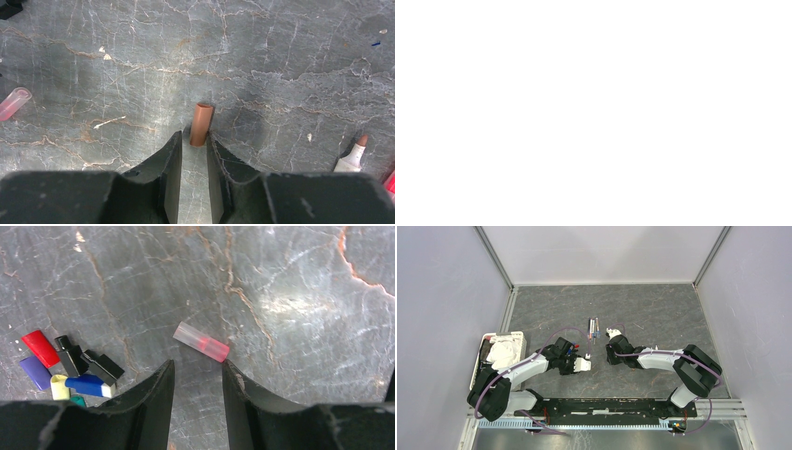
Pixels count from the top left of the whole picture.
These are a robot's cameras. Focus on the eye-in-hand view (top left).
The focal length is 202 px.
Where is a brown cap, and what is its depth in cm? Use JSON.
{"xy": [201, 122], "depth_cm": 14.7}
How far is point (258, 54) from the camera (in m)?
0.135
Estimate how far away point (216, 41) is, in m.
0.139
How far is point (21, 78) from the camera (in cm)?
18.1
